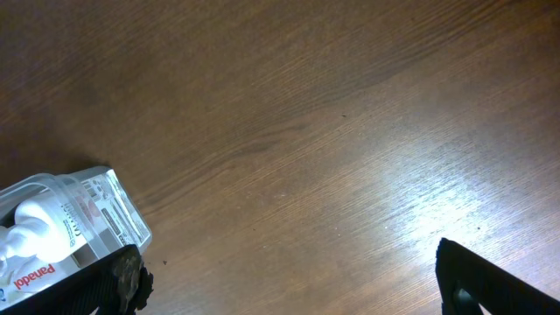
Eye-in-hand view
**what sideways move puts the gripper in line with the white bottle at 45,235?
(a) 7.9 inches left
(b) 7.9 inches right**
(a) 7.9 inches left

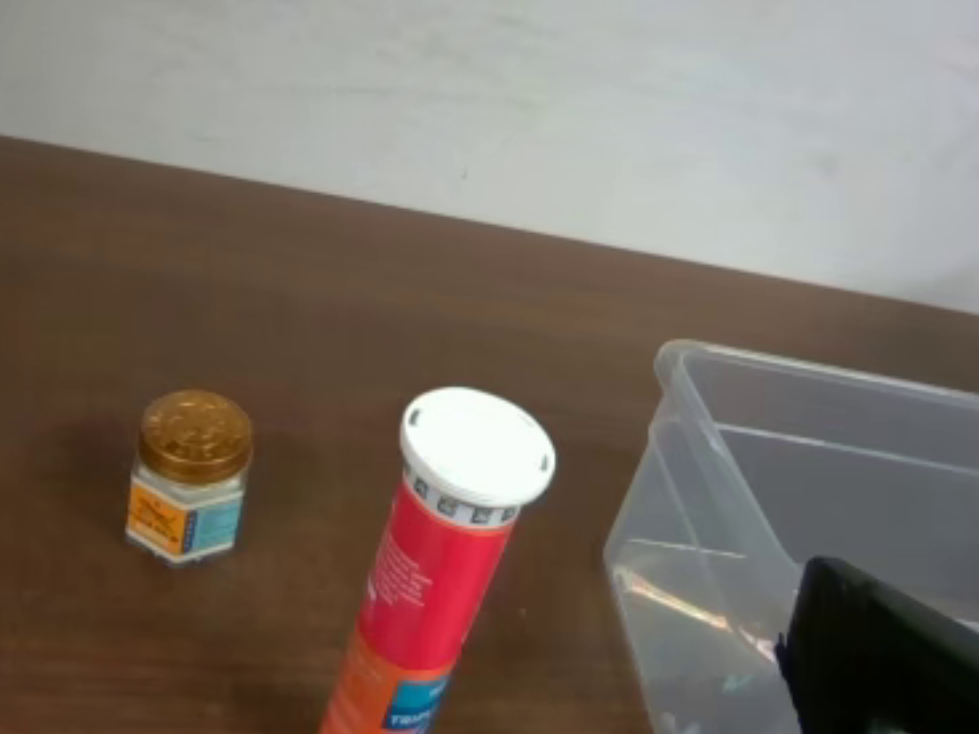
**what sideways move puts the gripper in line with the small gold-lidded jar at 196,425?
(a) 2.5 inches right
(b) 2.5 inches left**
(b) 2.5 inches left

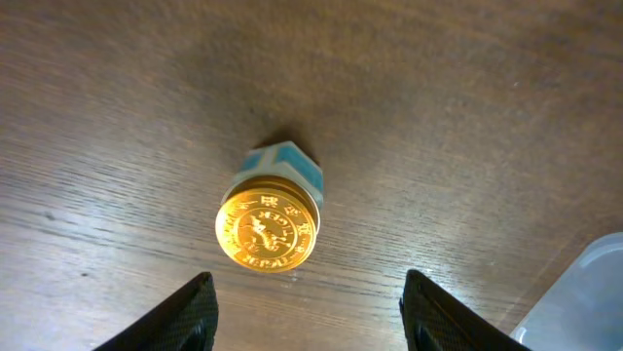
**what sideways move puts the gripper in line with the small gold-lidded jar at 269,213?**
0.6 inches left.

